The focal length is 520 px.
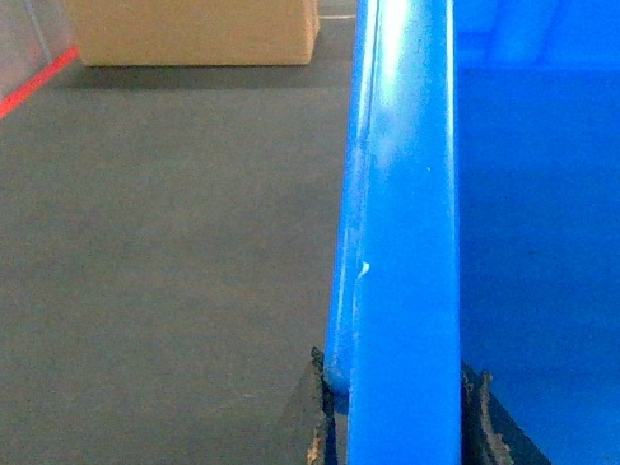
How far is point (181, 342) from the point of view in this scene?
464 mm

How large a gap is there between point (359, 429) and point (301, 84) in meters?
0.868

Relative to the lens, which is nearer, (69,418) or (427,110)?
(427,110)

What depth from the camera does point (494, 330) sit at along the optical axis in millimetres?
228

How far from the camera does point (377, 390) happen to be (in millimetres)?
69

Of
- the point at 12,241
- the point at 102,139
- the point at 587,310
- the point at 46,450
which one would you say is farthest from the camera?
the point at 102,139

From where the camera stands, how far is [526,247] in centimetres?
24.3

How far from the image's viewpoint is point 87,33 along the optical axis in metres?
0.968

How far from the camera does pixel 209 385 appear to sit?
1.384ft

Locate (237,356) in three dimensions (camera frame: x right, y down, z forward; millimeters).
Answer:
(-62, 107, 445)

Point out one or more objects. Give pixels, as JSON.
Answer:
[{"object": "cardboard carton", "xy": [186, 1]}]

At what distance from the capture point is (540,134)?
26.2 centimetres

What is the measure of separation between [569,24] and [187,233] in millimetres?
458

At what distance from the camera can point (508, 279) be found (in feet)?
0.780

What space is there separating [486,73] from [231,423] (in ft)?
0.993

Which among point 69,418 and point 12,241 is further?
point 12,241

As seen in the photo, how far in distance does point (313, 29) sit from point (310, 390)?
3.174ft

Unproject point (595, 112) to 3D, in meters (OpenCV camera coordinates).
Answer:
(0.149, -0.063, 0.262)
